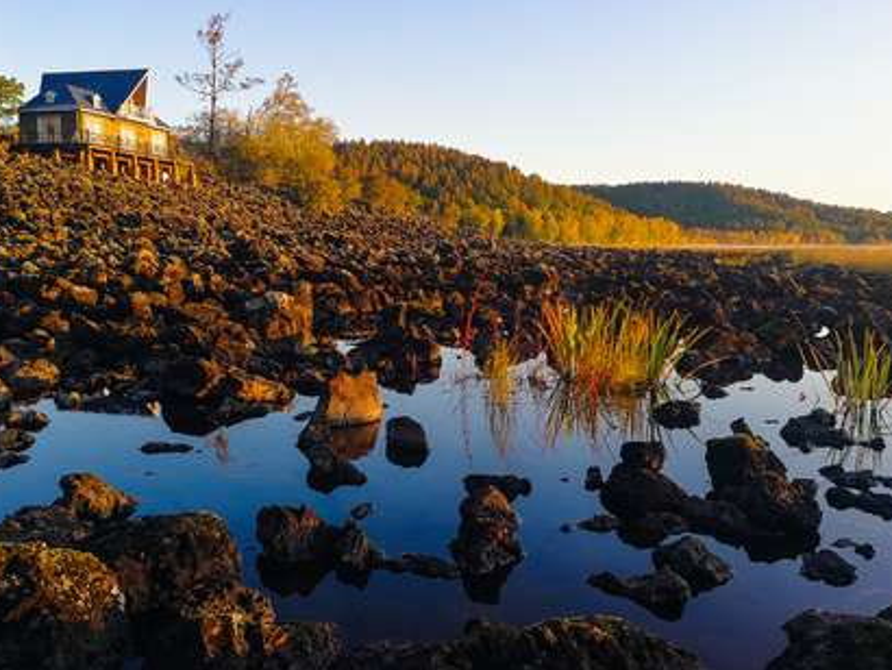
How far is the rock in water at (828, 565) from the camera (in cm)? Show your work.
Endpoints: (801, 559), (858, 575)
Physical span ≈ 39.7 cm
Apparent span = √((858 - 801)² + (575 - 559)²) = 59 px
Focal length ≈ 670 px
Distance from the camera = focal length × physical span / apparent span = 670 × 39.7 / 59 = 450.8 cm
